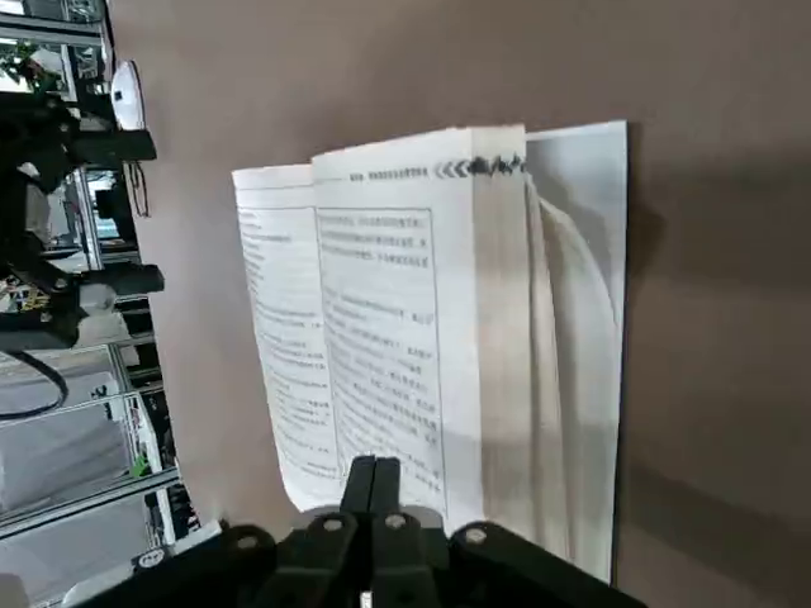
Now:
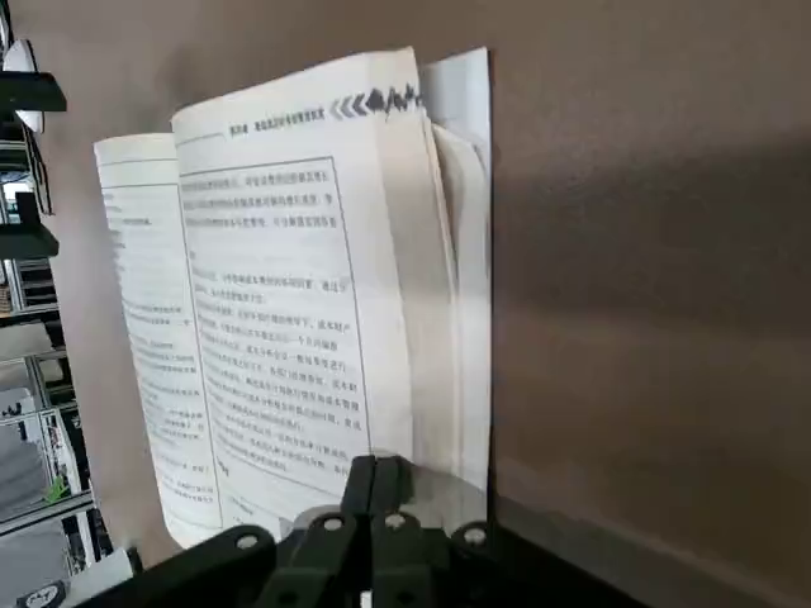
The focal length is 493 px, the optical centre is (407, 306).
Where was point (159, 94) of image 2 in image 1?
[280, 123]
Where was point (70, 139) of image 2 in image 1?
[174, 152]
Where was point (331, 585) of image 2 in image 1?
on the gripper
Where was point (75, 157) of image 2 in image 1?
[179, 168]
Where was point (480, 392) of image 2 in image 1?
[604, 392]
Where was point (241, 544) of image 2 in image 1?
on the gripper
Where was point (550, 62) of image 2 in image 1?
[676, 140]
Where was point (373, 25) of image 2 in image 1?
[511, 92]
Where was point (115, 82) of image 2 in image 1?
[231, 108]
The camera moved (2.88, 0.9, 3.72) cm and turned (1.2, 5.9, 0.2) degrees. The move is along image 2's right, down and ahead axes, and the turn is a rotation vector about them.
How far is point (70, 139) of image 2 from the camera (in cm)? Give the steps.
Match in image 1: (174, 152)
Lens distortion: small
Without the rotation = (174, 152) rotated by (-1.2, -5.9, -0.2) degrees = (110, 156)
Shift in x = 110 − 70 = 40 px
Pixels from centre = 110 − 407 = -297 px
Depth = (focal length × move right − pixels from centre × move ahead) / shift = (493 × 2.88 − (-297) × 3.72) / 40 = (1419.84 − (-1104.84)) / 40 = 2524.68 / 40 = 63.1 cm
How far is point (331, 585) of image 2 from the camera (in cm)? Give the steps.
Match in image 1: it moves with the camera, so can't triangulate
Depth ≈ 8.7 cm
